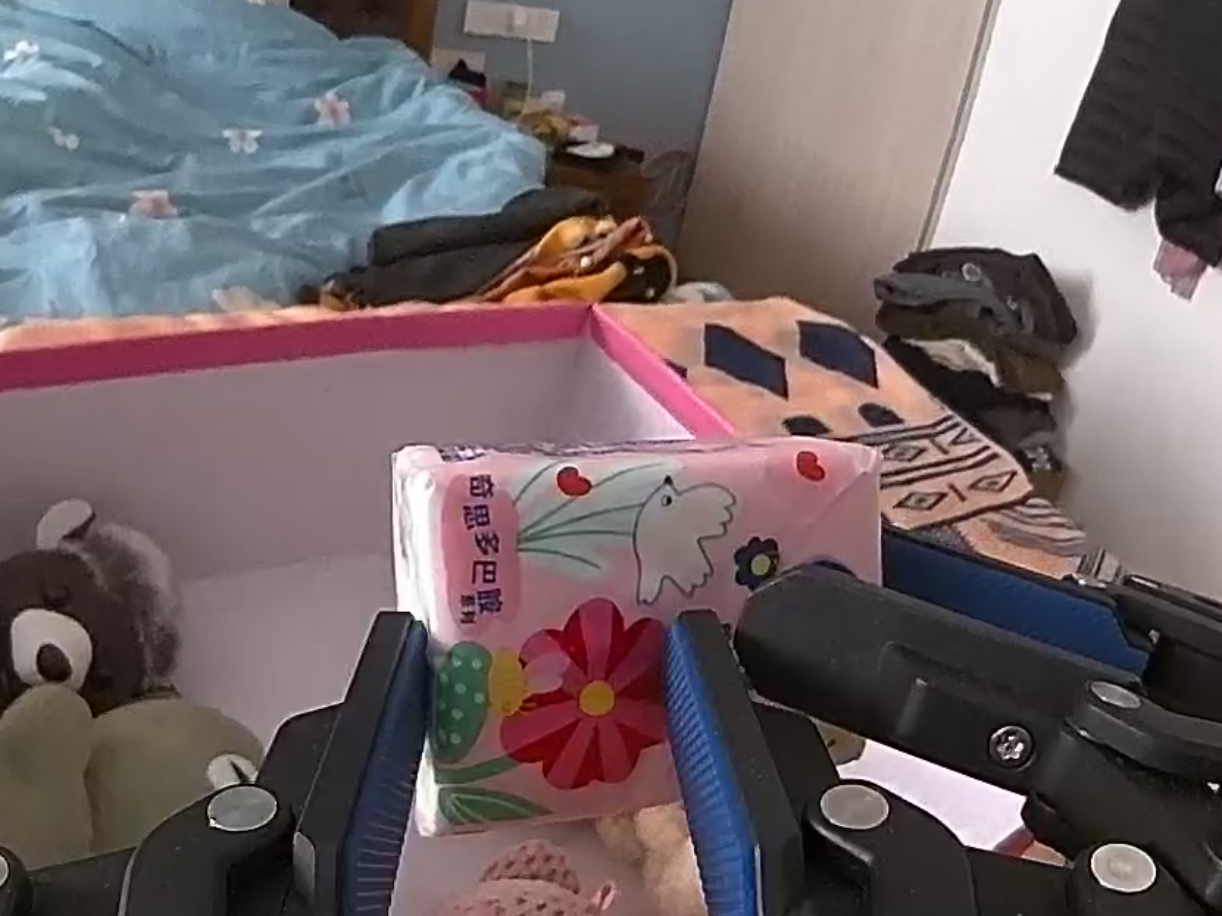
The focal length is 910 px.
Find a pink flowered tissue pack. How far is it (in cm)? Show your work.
Location: (635, 534)
Endpoints: (633, 443), (643, 808)
Span in pixels = sqrt((643 - 633)^2 + (808 - 443)^2) = 365 px
Real span ≈ 5.2 cm
Distance from the camera = focal length * real span / span in pixels = 910 * 5.2 / 365 = 13.0 cm
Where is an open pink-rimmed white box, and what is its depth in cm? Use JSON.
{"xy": [194, 358], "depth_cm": 26.9}
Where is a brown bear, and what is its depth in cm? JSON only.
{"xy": [47, 637], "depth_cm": 21.4}
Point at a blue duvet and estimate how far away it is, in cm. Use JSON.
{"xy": [33, 166], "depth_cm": 94.5}
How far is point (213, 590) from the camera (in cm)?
31.4
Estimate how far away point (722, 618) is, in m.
0.123
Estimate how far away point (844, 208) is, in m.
1.980
